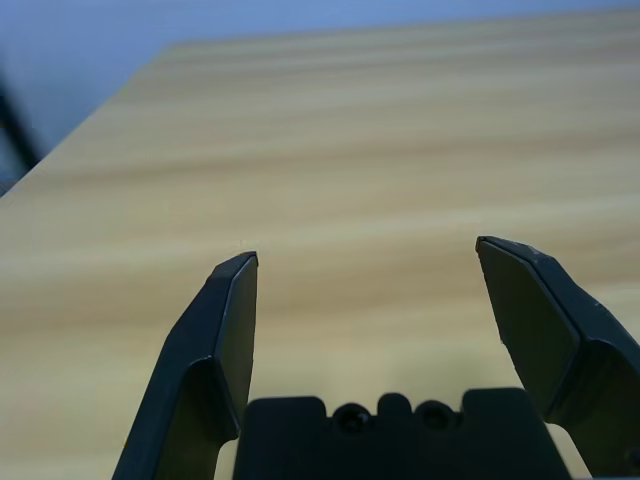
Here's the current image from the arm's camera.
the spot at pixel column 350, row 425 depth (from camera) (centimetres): 6
